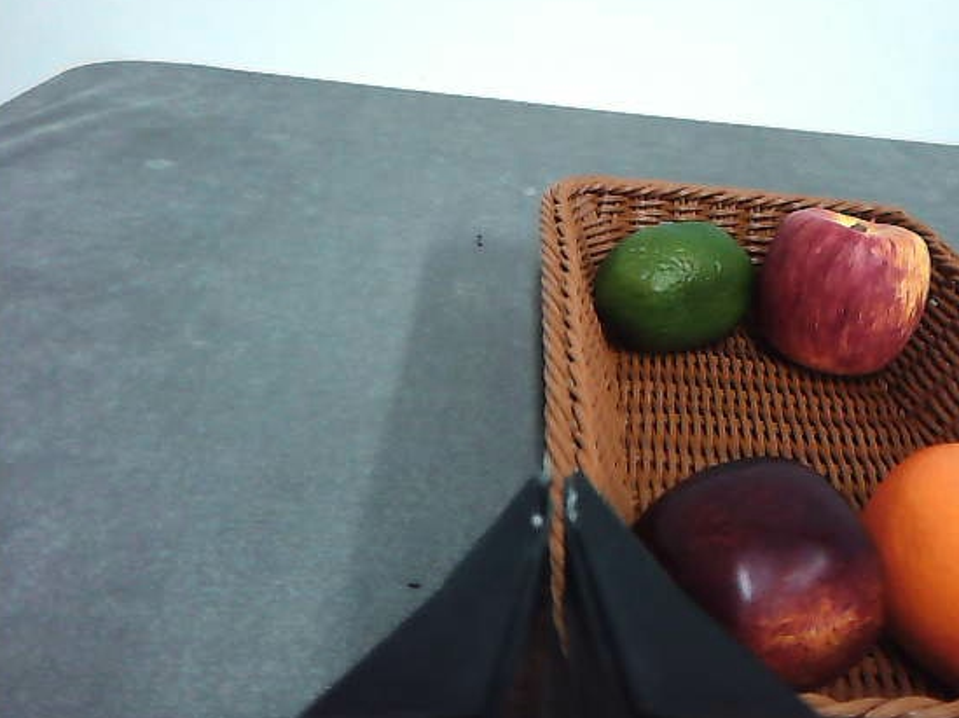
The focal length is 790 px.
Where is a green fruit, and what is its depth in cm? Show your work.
Pixel: (675, 282)
Endpoints: (594, 286), (752, 286)
Size in pixels = 752 - 594 = 158 px
Actual size: about 7.2 cm
Depth = focal length * actual size / size in pixels = 790 * 7.2 / 158 = 36.0 cm
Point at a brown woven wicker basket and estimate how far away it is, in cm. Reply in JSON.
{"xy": [640, 421], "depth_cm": 32.4}
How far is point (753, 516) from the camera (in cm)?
20.4
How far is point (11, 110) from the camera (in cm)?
56.3
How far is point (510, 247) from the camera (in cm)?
47.2
